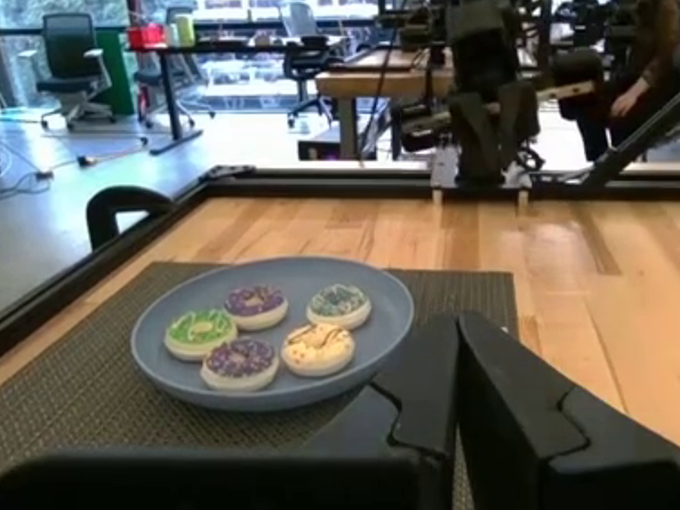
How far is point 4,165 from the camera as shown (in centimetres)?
410.3

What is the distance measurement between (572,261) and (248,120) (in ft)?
13.992

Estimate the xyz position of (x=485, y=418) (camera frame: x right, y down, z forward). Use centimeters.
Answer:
(2.0, 2.2, 7.8)

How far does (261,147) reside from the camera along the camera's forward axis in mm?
3873

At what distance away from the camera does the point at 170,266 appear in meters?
0.597

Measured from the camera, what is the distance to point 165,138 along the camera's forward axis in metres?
4.401

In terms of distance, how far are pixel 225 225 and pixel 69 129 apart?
4681 mm

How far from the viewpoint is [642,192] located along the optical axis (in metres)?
0.696

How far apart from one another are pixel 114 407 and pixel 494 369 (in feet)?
1.185

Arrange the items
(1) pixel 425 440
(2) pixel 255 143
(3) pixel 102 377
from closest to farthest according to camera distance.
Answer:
(1) pixel 425 440 < (3) pixel 102 377 < (2) pixel 255 143

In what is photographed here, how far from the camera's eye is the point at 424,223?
67.1 centimetres

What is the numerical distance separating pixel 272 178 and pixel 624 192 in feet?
1.549

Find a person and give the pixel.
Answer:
(653, 17)

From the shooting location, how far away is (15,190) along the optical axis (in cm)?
379.3

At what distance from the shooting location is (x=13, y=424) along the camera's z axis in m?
0.385

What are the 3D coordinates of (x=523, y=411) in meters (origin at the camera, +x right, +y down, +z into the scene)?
(0.021, 0.018, 0.066)

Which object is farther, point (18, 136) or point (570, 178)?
point (18, 136)

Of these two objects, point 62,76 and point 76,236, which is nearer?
point 76,236
